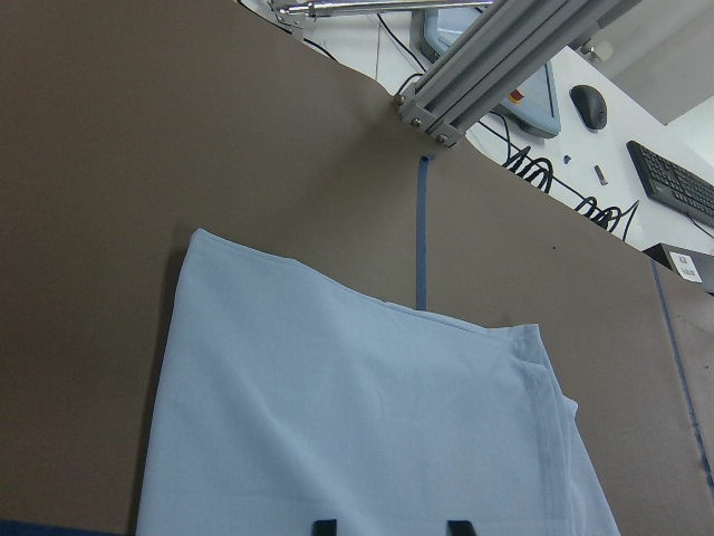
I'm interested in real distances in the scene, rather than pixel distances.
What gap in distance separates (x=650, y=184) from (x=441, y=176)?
0.80 meters

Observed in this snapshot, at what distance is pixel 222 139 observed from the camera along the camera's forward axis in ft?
1.19

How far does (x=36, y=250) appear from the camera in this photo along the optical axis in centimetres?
26.4

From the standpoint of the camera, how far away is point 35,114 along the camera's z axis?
29.4 cm

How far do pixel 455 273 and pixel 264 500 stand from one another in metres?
0.25

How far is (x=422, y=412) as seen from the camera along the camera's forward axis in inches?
14.28

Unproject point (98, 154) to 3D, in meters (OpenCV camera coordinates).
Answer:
(-0.153, -0.069, 0.306)

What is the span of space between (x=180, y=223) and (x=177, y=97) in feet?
0.33

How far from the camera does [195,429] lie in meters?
0.27

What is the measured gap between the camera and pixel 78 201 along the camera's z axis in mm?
287

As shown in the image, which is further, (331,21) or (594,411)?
(331,21)

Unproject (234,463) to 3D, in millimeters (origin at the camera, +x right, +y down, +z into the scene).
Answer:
(-65, 102, 275)

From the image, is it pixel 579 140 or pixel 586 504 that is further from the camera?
pixel 579 140

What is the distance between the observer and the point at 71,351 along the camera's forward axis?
25.4cm

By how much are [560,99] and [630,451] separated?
764mm

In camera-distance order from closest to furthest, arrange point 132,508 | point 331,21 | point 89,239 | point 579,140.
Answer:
point 132,508, point 89,239, point 331,21, point 579,140

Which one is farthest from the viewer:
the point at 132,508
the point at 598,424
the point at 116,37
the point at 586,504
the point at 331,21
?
the point at 331,21

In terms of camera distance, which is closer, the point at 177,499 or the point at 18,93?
the point at 177,499

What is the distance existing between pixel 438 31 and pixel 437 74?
15.81 inches

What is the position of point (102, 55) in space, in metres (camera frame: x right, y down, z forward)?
(-0.166, -0.140, 0.336)

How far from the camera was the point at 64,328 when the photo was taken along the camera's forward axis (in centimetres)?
25.6

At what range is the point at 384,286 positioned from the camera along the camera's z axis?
1.293ft

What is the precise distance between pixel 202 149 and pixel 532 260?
0.34 meters
